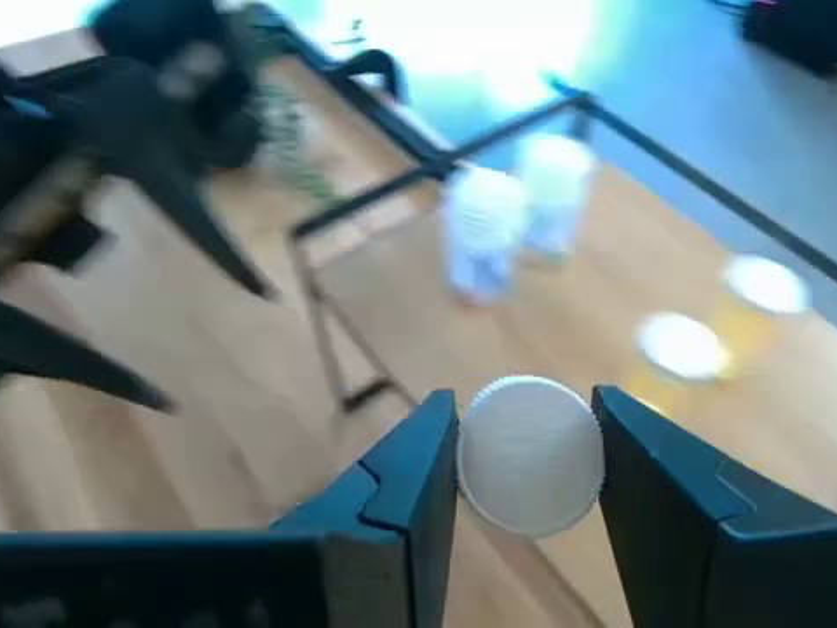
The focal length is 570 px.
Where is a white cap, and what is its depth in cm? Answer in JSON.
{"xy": [530, 442], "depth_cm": 9.6}
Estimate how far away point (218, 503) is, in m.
0.363
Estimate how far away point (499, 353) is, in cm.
27.0
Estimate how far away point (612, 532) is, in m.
0.091
